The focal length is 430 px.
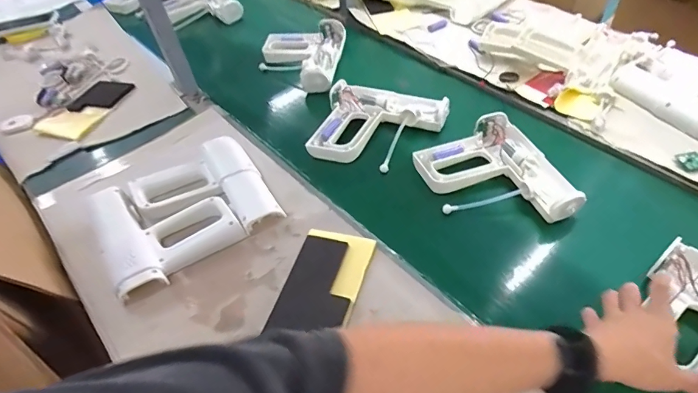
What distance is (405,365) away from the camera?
0.307 meters

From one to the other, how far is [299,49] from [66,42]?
1.899ft

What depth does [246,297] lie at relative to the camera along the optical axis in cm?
57.2

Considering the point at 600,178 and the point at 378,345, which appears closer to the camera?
the point at 378,345

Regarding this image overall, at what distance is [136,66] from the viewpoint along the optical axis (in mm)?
1015

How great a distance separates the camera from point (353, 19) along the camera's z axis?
1066mm

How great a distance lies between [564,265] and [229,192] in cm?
56.2

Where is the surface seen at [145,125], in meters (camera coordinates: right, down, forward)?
(-0.378, -0.129, 0.843)

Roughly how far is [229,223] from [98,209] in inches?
8.59

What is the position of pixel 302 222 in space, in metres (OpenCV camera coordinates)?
(-0.067, 0.040, 0.639)

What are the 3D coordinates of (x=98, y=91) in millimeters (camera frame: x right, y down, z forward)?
(-510, -211, 939)

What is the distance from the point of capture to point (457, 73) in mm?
875

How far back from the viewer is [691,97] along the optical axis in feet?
2.305

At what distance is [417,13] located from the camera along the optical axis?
1.054 m

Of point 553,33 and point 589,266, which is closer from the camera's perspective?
point 589,266

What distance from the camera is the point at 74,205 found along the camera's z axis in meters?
0.694

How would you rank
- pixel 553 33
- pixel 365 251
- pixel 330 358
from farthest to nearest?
pixel 553 33 > pixel 365 251 > pixel 330 358

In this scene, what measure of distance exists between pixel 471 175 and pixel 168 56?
0.669 metres

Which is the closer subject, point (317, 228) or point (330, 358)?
point (330, 358)

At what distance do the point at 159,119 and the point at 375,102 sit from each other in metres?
0.411

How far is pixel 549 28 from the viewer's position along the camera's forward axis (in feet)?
3.049

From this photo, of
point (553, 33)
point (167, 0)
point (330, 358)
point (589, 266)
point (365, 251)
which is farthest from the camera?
point (167, 0)

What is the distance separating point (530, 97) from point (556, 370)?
1.935ft
